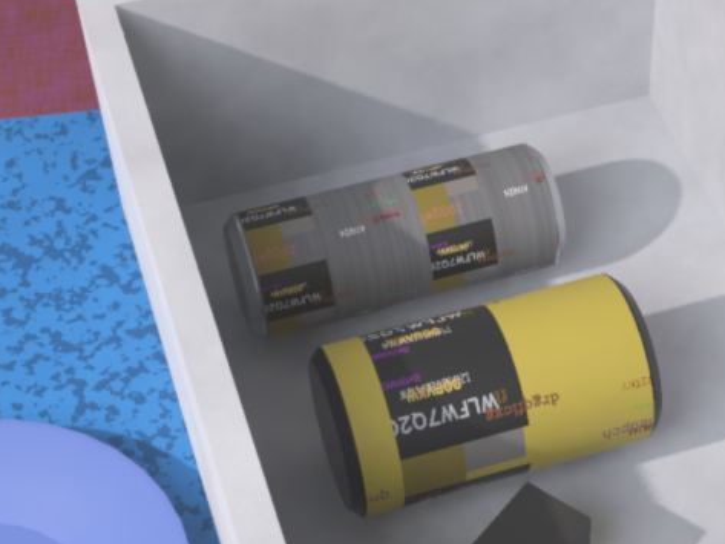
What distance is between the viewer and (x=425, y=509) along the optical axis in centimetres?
71.8

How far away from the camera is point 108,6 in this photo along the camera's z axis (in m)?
0.751

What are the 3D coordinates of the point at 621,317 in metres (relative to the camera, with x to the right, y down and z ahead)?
(0.096, 0.017, 0.692)

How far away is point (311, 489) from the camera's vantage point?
0.728m

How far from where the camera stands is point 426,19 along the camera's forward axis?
2.627 ft

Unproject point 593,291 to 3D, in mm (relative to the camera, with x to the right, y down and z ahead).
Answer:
(87, 7, 702)

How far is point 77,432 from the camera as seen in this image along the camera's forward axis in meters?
0.732

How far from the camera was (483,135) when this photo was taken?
85.8 cm

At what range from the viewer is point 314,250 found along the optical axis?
748mm

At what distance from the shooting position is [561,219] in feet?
2.516

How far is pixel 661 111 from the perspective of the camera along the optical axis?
0.858 m
